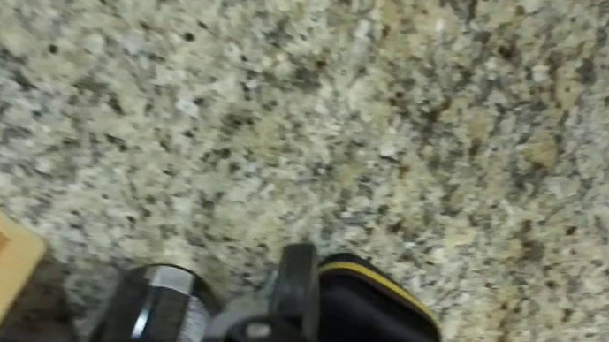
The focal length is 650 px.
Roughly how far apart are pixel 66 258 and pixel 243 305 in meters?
0.11

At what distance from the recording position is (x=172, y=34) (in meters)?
0.38

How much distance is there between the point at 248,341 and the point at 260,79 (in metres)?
0.29

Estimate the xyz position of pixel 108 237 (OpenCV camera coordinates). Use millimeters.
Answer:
(-121, 42, 418)

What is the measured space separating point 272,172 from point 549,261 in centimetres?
19.8

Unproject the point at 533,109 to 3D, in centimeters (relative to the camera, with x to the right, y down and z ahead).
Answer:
(14.4, -3.9, 39.9)

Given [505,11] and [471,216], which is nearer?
[505,11]

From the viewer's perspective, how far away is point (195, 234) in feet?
1.37

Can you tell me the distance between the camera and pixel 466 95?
0.40 metres

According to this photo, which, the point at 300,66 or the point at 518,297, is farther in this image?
the point at 518,297

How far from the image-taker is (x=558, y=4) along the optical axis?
38.1 centimetres

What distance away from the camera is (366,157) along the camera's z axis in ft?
1.33

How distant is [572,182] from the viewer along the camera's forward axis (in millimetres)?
413

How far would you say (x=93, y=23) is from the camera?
15.00 inches

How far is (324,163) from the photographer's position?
16.00 inches

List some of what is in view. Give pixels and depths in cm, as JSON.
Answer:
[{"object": "counter", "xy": [337, 108], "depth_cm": 39.7}]

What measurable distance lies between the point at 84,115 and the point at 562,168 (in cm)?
29.7
